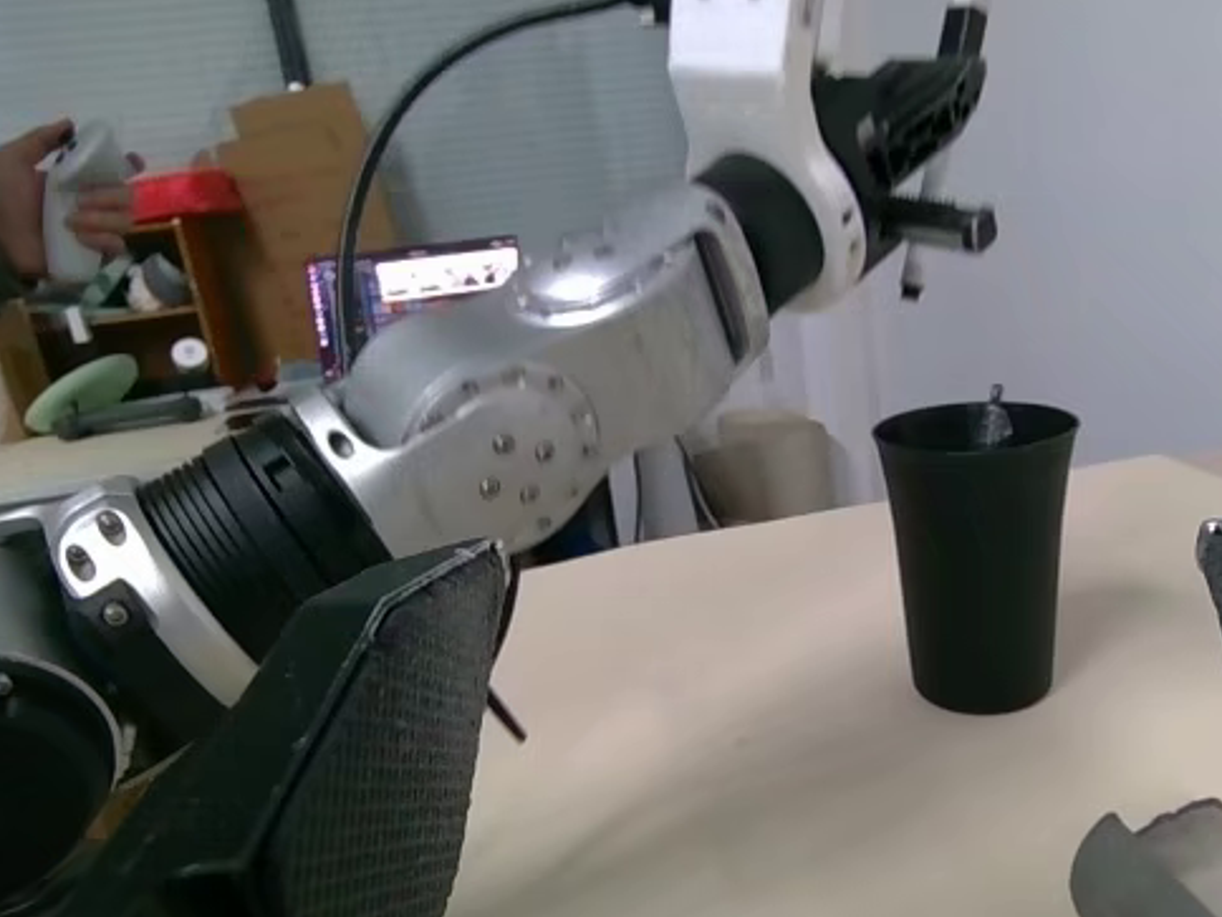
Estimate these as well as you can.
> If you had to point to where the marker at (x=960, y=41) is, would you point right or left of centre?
right
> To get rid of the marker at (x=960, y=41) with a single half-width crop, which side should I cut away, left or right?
right
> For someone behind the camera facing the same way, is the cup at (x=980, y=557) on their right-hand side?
yes
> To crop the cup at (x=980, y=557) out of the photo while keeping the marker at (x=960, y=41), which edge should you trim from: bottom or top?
bottom
